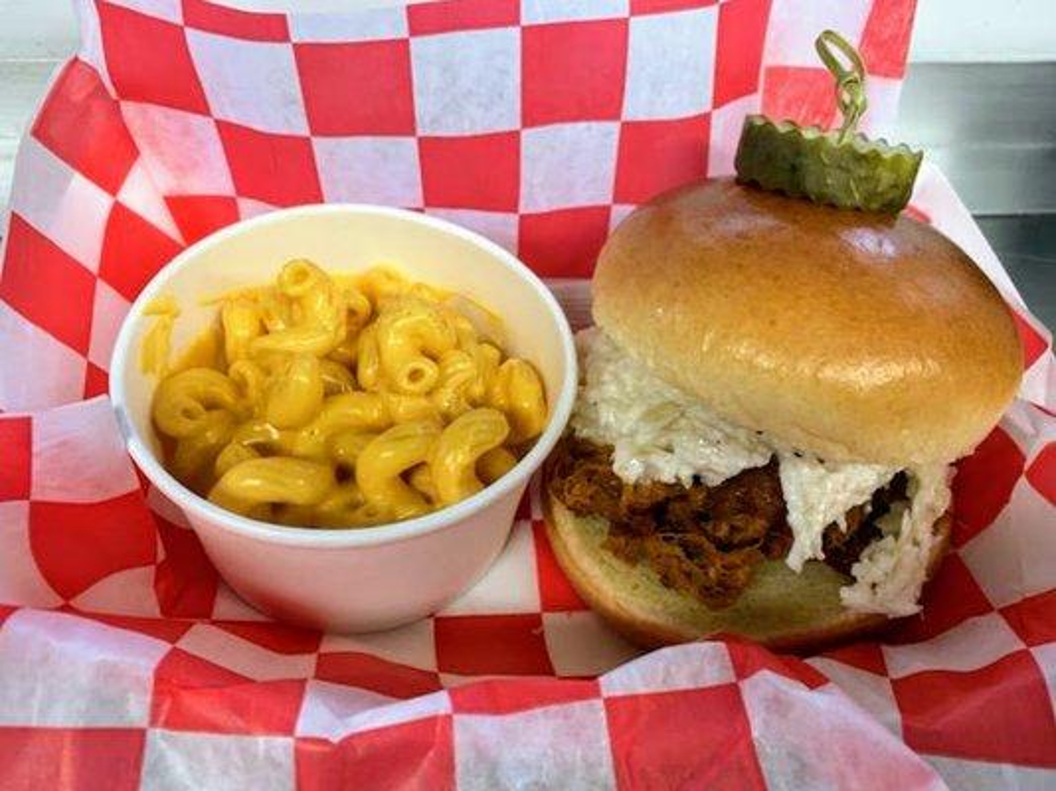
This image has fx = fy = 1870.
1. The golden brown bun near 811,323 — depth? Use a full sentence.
The golden brown bun near 811,323 has a depth from the camera of 42.6 centimetres.
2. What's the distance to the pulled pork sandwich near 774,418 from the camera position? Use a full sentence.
Measured from the camera, the pulled pork sandwich near 774,418 is 43.6 centimetres away.
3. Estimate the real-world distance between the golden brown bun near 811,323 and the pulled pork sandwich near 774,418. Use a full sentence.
Taking depth into account, the golden brown bun near 811,323 and the pulled pork sandwich near 774,418 are 2.5 centimetres apart.
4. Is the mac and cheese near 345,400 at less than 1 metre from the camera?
yep
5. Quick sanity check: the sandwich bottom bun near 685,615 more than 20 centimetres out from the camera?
yep
